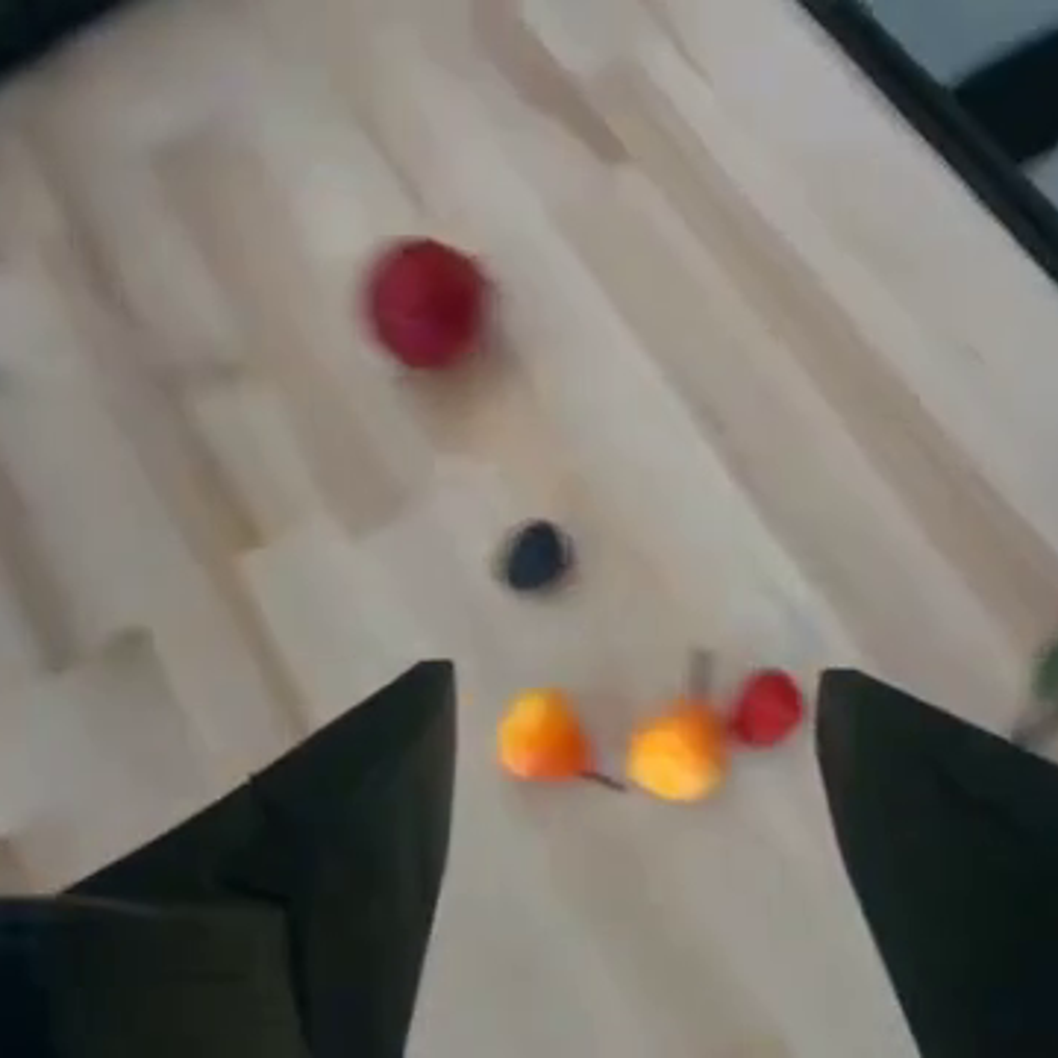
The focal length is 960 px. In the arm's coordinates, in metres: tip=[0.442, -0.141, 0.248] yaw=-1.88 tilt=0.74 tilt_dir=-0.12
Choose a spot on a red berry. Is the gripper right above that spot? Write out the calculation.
Red berry: at (771, 706)
Where the gripper would land: (699, 838)
Error right in the image ≈ 0.025 m
Error up in the image ≈ 0.039 m
Image right, in the arm's axes = (cos(yaw), sin(yaw)) = (cos(-1.88), sin(-1.88)) = (-0.304, -0.953)
Image up, in the arm's axes = (-sin(yaw), cos(yaw)) = (0.953, -0.304)
Move = error right × image right + error up × image up = 0.025 × (-0.304, -0.953) + 0.039 × (0.953, -0.304) = (0.030, -0.036) m
New position = tip + move = (0.442, -0.141) + (0.030, -0.036) = (0.472, -0.177) m
Length of the move = √(0.030² + (-0.036)²) = 0.047 m
Lined up (within 0.02 m)? 0.047 ≥ 0.02, so no
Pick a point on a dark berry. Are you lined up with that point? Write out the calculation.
Dark berry: at (536, 553)
Where the gripper would land: (699, 838)
Error right in the image ≈ -0.051 m
Error up in the image ≈ 0.093 m
Image right, in the arm's axes = (cos(yaw), sin(yaw)) = (cos(-1.88), sin(-1.88)) = (-0.304, -0.953)
Image up, in the arm's axes = (-sin(yaw), cos(yaw)) = (0.953, -0.304)
Move = error right × image right + error up × image up = -0.051 × (-0.304, -0.953) + 0.093 × (0.953, -0.304) = (0.104, 0.020) m
New position = tip + move = (0.442, -0.141) + (0.104, 0.020) = (0.546, -0.121) m
Length of the move = √(0.104² + 0.020²) = 0.106 m
Lined up (within 0.02 m)? 0.106 ≥ 0.02, so no
